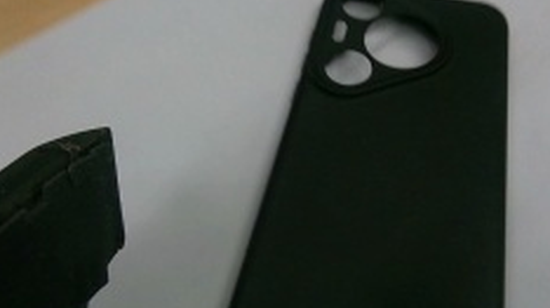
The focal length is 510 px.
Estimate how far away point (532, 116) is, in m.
0.19
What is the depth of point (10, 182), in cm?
7.1
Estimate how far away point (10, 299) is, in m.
0.06
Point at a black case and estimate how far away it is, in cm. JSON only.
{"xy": [388, 203], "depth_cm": 16.3}
